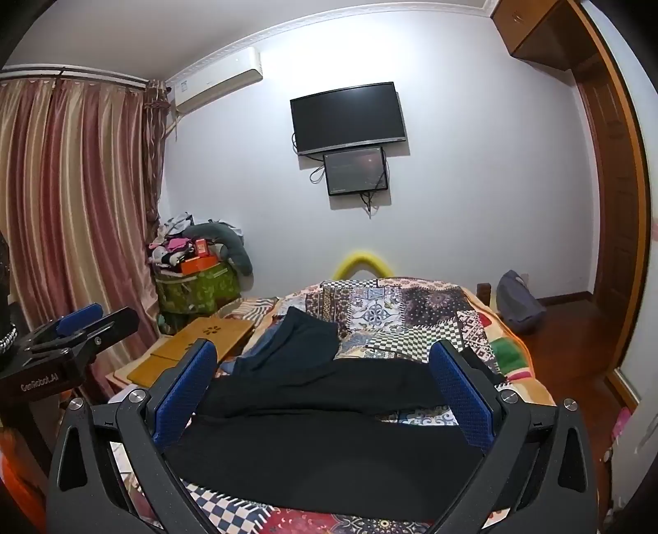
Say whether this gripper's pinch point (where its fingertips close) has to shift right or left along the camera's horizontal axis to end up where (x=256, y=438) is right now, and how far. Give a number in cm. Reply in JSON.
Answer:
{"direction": "left", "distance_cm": 10.4}

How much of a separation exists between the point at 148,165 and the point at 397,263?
2.19m

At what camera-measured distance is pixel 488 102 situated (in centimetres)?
119.0

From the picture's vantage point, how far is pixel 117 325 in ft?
0.69

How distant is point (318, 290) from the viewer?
105.5cm

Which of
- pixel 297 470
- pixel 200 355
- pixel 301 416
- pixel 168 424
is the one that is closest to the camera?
pixel 168 424

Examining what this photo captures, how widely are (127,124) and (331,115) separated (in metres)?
1.70

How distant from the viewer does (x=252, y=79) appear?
59.60 inches

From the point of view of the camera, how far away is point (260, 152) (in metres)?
1.71

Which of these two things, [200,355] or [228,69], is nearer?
[200,355]

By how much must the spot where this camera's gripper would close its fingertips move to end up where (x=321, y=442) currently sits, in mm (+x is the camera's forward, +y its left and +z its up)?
(187, 2, -216)

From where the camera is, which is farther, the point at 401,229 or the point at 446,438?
the point at 401,229

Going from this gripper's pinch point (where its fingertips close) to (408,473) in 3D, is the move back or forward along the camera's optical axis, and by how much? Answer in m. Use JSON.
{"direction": "forward", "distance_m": 0.118}

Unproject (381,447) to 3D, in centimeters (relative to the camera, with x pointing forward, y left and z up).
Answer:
(30.2, -8.8, -25.7)

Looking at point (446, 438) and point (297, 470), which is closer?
point (297, 470)

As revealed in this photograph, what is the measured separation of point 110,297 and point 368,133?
2.05 meters

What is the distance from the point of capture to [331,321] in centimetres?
91.9

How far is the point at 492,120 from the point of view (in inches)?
48.46

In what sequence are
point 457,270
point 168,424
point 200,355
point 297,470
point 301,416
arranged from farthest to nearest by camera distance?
point 457,270 > point 301,416 > point 297,470 > point 200,355 > point 168,424

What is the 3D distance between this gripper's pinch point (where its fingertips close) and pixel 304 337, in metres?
0.66

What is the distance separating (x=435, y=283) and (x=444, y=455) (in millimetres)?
824

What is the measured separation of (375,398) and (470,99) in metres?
1.88

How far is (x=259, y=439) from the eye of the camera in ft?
1.07

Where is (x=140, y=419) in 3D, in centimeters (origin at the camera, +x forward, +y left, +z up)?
(5.5, 5.7, -4.7)

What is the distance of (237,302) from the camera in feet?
4.43

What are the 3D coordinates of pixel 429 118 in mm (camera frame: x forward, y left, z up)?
(1358, -720, 1026)

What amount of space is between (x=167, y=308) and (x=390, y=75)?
240.0 centimetres
